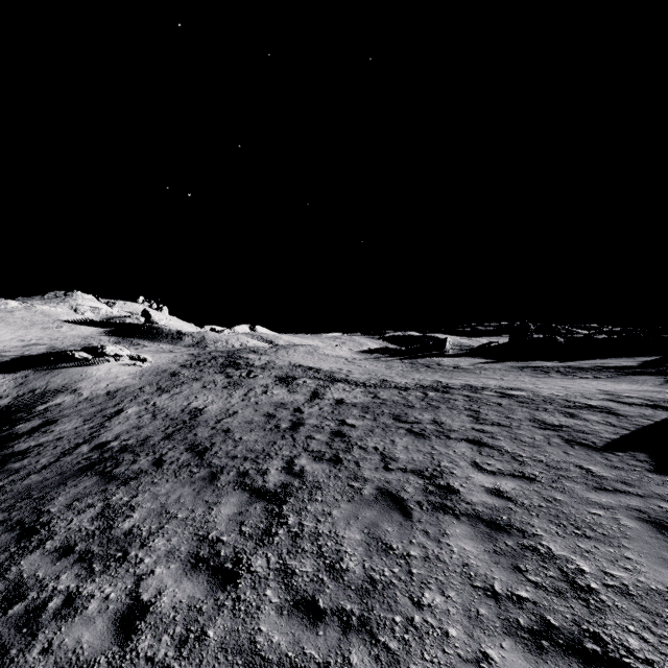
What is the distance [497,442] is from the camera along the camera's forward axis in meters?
9.05

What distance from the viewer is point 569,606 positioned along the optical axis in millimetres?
3602

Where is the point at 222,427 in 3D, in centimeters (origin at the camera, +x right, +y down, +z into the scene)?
(-412, 347, 1239)

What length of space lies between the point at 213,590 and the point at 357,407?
10685mm

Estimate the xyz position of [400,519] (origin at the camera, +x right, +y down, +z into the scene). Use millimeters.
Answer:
(1084, 3029, 5461)

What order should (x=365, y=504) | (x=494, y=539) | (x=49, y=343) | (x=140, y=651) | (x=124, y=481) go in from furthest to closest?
(x=49, y=343) → (x=124, y=481) → (x=365, y=504) → (x=494, y=539) → (x=140, y=651)

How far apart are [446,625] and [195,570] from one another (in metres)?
3.21

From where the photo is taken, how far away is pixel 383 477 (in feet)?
23.4

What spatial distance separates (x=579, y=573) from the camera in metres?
4.08

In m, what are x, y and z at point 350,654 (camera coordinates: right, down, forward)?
(0.15, 3.05, 3.17)

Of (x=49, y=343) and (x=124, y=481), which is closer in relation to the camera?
(x=124, y=481)

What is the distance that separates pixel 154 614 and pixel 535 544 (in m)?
4.94

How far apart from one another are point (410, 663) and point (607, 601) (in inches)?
93.2

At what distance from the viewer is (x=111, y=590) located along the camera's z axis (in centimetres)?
422

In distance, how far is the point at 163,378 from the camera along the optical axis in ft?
79.5

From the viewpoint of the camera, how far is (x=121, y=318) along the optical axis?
7069 centimetres

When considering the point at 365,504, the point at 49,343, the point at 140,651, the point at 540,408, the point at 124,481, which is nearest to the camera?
the point at 140,651

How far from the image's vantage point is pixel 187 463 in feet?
28.9

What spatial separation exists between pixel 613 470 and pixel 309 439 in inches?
288

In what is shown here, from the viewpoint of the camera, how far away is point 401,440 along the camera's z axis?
31.2ft

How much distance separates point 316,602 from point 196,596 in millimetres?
1476

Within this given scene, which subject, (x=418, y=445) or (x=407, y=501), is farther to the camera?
(x=418, y=445)

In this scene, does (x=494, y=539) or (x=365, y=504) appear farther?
(x=365, y=504)
